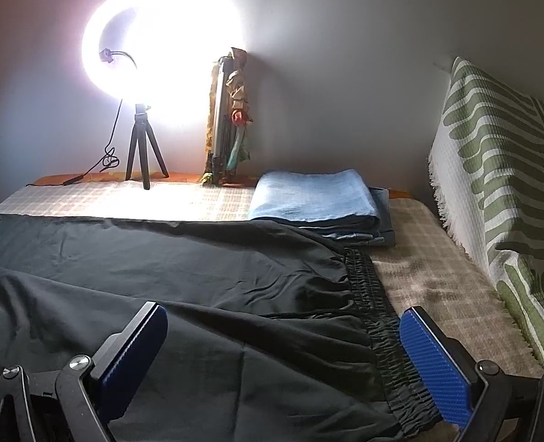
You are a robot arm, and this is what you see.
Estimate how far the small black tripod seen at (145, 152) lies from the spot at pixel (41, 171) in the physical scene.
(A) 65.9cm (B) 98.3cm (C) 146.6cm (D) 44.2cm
D
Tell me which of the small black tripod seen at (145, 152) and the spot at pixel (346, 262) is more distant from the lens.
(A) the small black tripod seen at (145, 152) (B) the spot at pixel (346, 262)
A
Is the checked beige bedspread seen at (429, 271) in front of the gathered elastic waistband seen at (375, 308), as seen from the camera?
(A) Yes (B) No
B
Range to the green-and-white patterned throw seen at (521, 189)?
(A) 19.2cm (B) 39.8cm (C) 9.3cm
B
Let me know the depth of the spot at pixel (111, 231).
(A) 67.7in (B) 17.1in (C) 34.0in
B
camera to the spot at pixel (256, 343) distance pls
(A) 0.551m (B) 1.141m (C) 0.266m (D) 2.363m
C
